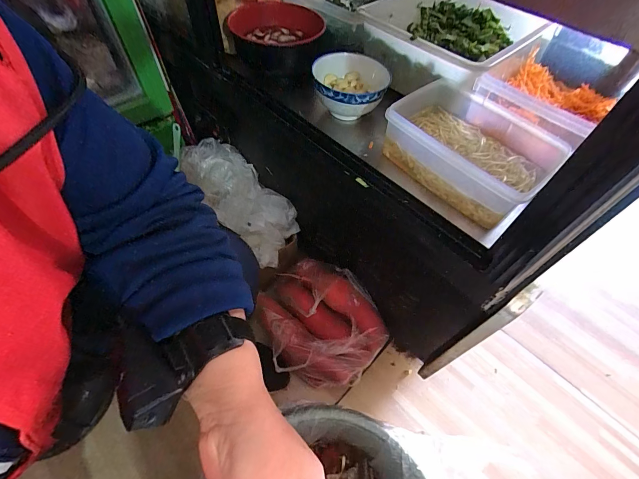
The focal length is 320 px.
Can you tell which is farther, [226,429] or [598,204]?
[598,204]

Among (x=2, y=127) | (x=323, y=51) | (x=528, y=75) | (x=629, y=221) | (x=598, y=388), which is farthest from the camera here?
(x=629, y=221)

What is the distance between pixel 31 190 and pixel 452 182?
1.364 feet

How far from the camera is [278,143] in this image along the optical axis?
590 mm

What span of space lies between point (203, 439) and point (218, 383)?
0.038m

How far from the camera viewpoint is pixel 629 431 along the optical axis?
663 millimetres

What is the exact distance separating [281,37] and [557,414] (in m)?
0.974

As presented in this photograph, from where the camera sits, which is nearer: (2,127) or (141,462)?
(2,127)

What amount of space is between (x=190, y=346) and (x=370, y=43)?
1.796 feet

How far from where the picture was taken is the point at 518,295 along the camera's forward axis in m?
0.342

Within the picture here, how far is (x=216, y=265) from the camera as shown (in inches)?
10.70

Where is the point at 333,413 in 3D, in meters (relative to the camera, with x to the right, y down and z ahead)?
(0.019, 0.220, 0.395)

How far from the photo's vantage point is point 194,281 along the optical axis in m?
0.257

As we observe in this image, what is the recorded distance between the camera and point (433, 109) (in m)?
0.509

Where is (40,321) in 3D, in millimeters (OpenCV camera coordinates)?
(-170, 50, 197)

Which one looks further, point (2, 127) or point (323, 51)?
point (323, 51)

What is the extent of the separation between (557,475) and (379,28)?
0.907 m

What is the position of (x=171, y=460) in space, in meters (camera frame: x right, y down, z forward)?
(-0.283, 0.424, 0.607)

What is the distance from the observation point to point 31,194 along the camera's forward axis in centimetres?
19.2

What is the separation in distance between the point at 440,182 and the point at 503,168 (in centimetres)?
9.8

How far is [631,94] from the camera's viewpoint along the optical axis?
0.197 meters

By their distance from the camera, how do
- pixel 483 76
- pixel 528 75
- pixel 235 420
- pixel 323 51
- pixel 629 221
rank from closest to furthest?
1. pixel 235 420
2. pixel 483 76
3. pixel 323 51
4. pixel 528 75
5. pixel 629 221

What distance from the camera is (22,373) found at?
0.189 m
